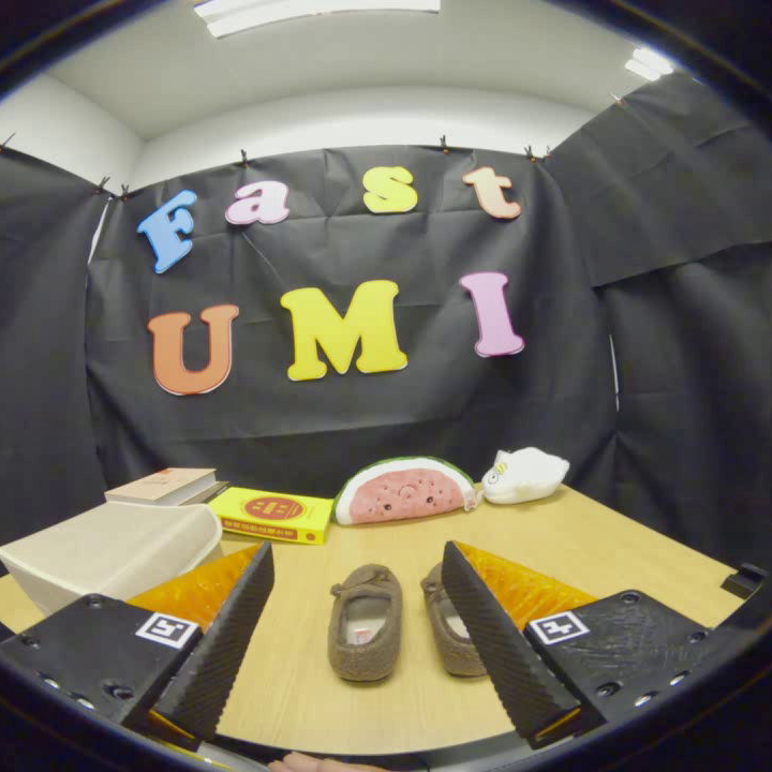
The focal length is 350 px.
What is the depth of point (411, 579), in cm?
44.3
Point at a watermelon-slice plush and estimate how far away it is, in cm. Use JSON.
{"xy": [404, 493], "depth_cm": 67.9}
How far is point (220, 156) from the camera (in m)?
1.082
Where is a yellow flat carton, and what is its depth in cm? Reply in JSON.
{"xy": [272, 515], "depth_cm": 62.8}
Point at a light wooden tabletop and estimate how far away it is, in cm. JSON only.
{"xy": [615, 547], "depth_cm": 40.1}
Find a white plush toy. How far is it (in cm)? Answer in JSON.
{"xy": [524, 475], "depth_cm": 66.7}
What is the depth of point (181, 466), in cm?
97.4
